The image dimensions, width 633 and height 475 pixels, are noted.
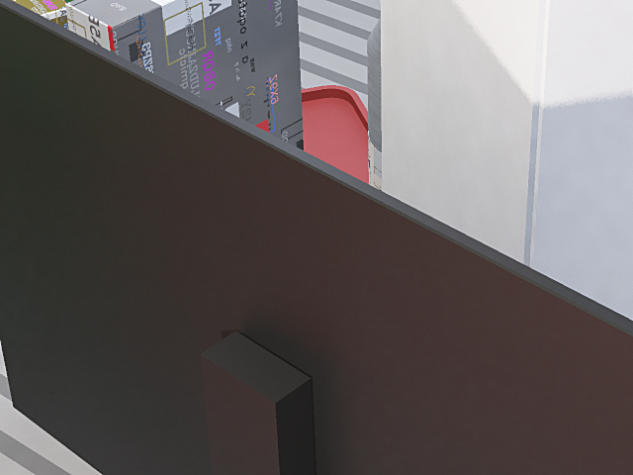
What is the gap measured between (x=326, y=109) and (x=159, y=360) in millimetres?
654

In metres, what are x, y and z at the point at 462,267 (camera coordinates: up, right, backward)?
(-0.013, 0.062, -0.668)

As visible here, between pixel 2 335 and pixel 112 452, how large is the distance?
0.371 ft

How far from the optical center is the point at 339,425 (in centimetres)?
79.5

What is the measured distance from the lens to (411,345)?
72.0cm

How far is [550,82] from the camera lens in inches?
29.40

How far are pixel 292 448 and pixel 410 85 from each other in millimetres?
259

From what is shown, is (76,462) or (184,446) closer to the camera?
(184,446)

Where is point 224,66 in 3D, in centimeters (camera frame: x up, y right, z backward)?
(12.7, -6.9, -117.2)

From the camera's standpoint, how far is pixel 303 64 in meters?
1.594

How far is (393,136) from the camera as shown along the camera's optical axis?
1.017 metres

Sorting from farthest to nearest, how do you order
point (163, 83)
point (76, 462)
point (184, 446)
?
point (76, 462), point (184, 446), point (163, 83)

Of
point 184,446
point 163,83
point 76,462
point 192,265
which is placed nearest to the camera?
point 163,83

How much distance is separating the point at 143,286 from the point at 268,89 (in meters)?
0.375

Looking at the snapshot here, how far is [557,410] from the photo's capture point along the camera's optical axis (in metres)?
0.666

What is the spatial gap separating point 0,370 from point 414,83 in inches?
18.15

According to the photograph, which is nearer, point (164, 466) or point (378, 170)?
point (164, 466)

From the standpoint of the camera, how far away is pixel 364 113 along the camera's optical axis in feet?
4.894

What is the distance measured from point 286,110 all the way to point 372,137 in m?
0.091

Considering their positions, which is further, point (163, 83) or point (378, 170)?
point (378, 170)

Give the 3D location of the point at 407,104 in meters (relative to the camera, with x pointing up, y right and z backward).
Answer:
(0.082, 0.056, -0.969)

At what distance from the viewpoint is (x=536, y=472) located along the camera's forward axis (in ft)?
2.283

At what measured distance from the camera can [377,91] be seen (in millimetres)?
1153
